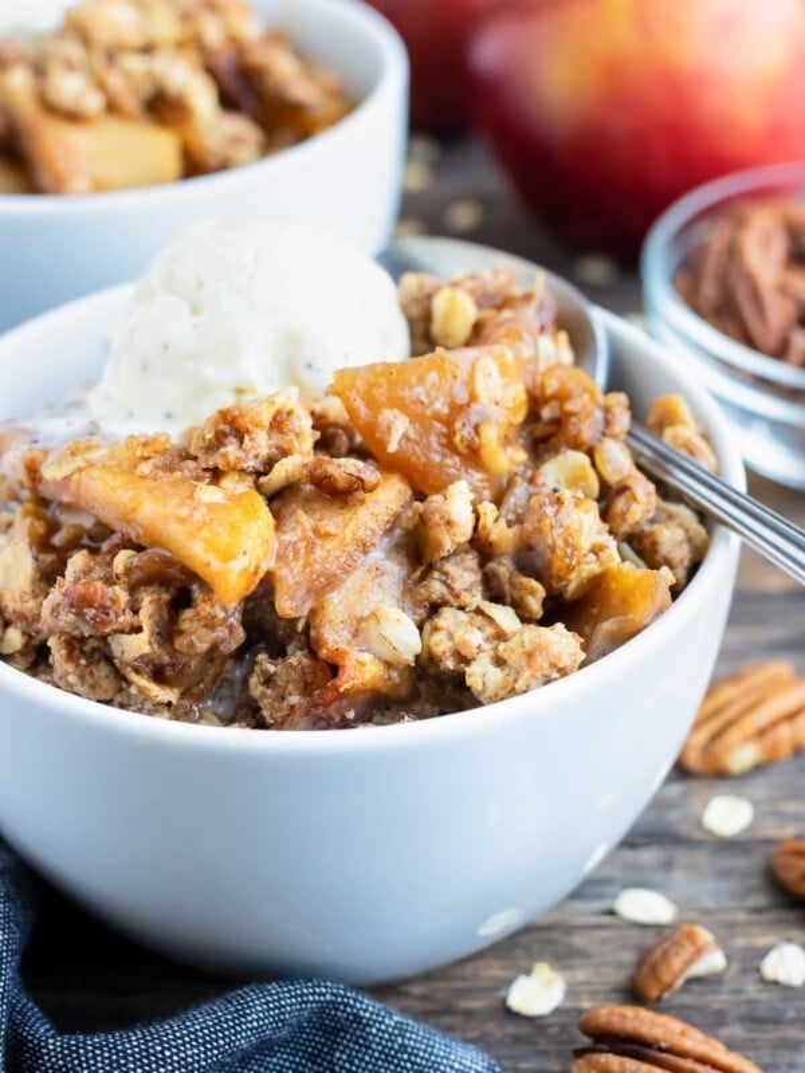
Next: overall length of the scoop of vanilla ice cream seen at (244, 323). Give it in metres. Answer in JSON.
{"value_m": 0.053}
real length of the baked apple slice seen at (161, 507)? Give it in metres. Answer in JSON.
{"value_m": 0.044}
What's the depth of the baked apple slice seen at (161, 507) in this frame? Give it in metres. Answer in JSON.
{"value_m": 0.319}
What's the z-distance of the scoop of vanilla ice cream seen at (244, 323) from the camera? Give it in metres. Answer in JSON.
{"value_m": 0.358}
